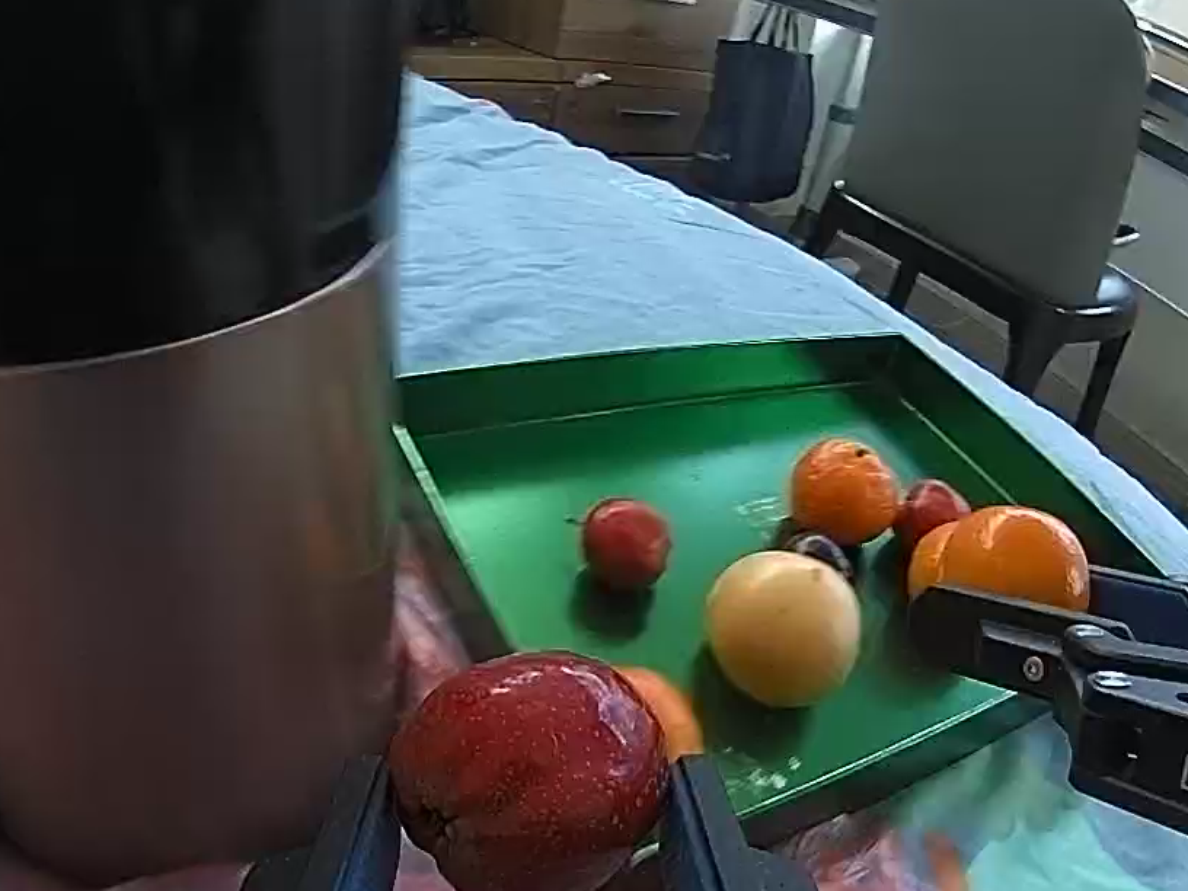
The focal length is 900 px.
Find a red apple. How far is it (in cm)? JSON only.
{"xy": [529, 801], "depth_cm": 10.1}
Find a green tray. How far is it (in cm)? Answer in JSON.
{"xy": [501, 441], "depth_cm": 37.5}
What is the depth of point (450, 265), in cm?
50.1
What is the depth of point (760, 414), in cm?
42.3
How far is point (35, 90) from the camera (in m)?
0.095
